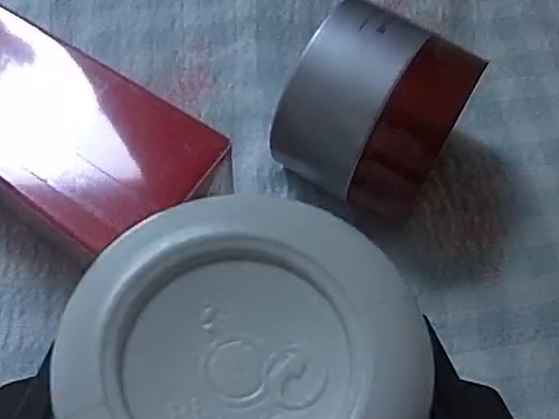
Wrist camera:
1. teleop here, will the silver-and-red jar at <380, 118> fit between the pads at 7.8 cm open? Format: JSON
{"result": true}
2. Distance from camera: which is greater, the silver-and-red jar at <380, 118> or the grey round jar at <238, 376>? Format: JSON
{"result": "silver-and-red jar"}
